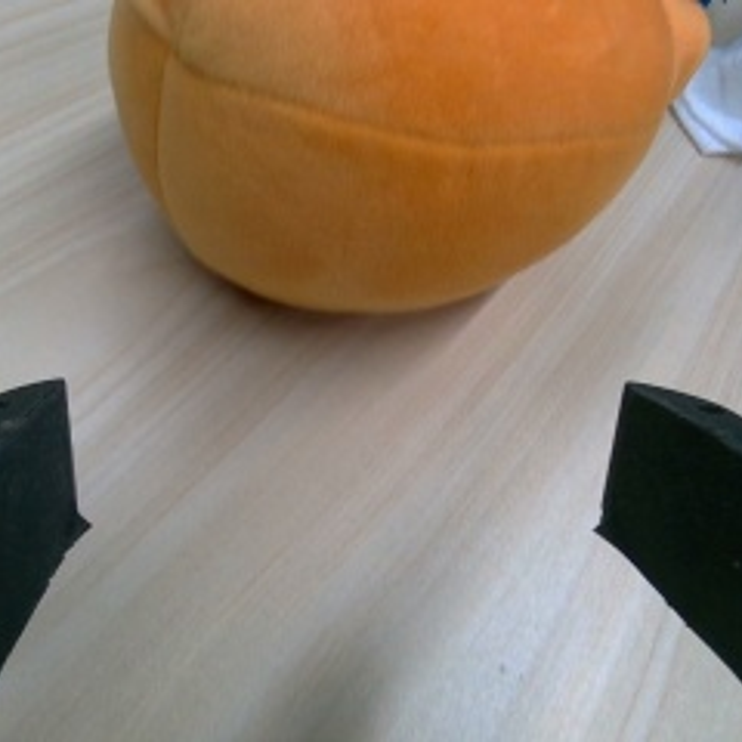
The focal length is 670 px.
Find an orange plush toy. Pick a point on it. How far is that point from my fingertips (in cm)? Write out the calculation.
Where the fingertips would meet: at (338, 415), depth ≈ 11.4 cm
Orange plush toy: at (384, 143), depth ≈ 11.8 cm
Forward = object depth − fingertip depth = 11.8 − 11.4 = 0.4 cm
Right of the fingertips ≈ 0.9 cm
Down from the fingertips ≈ -4.7 cm
Total distance = √(forward² + right² + down²) = √(0.4² + 0.9² + (-4.7)²) = 4.8 cm
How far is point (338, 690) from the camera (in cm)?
13.6
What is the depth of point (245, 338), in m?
0.18
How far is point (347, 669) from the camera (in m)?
0.14
